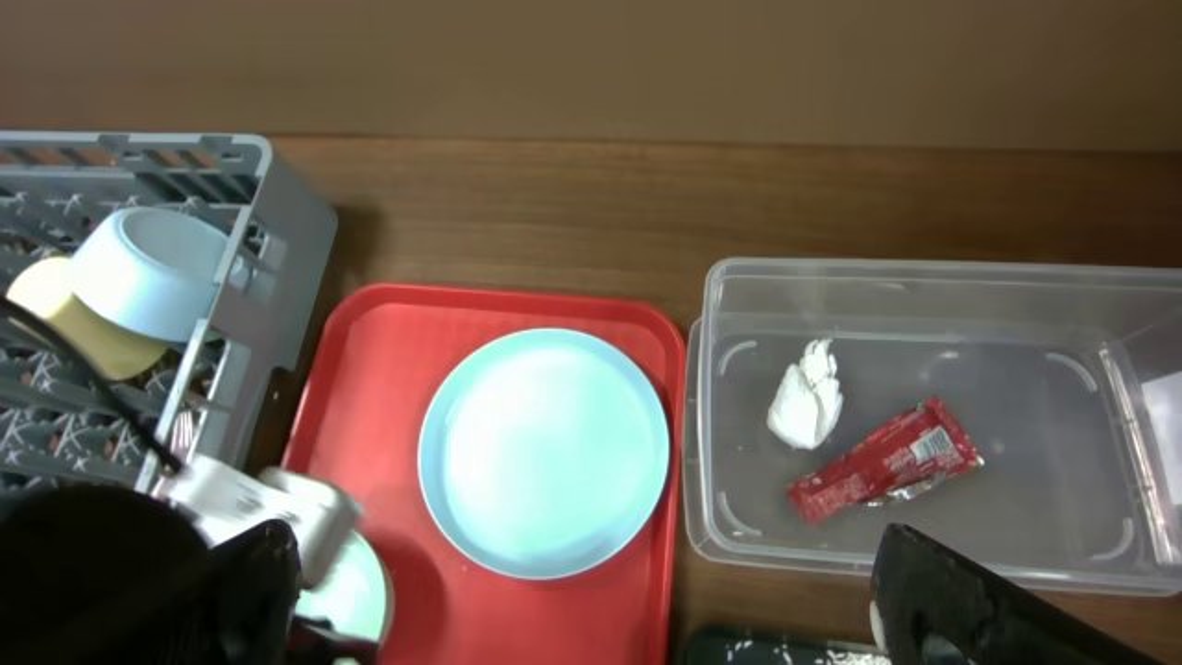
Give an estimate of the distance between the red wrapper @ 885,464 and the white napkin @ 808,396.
70 millimetres.
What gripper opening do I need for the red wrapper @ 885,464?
45 millimetres.
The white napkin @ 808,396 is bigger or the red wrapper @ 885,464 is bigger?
The red wrapper.
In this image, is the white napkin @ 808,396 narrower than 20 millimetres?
No.
